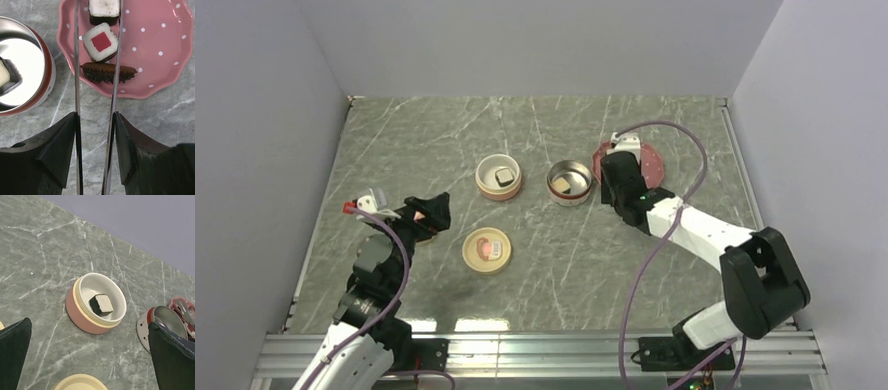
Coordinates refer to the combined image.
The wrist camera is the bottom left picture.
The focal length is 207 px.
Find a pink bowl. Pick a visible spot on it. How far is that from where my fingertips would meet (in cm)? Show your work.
Where the fingertips would meet: pixel (88, 325), depth ≈ 14.9 cm
Pink bowl: pixel (79, 314), depth ≈ 36.6 cm
Forward = object depth - fingertip depth = 36.6 - 14.9 = 21.7 cm
Right of the fingertips ≈ -2.5 cm
Down from the fingertips ≈ 0.6 cm
Distance = √(forward² + right² + down²) = √(21.7² + (-2.5)² + 0.6²) = 21.9 cm
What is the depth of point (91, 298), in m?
0.43
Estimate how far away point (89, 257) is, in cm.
52.8
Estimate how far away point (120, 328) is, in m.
0.46
